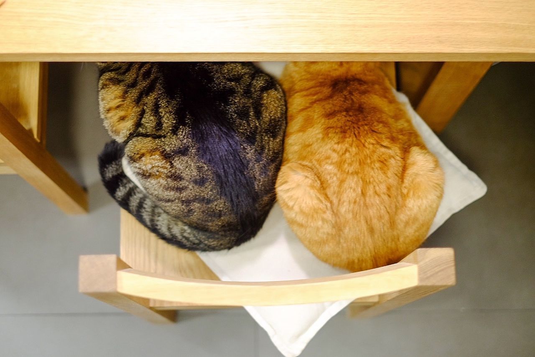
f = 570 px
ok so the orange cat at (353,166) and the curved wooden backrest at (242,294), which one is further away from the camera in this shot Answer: That would be the orange cat.
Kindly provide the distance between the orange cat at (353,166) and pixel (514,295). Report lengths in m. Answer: Roughly 0.59 metres in a straight line.
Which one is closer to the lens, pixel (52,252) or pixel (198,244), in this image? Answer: Closer: pixel (198,244)
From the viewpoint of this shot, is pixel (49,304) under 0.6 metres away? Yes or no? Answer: No.
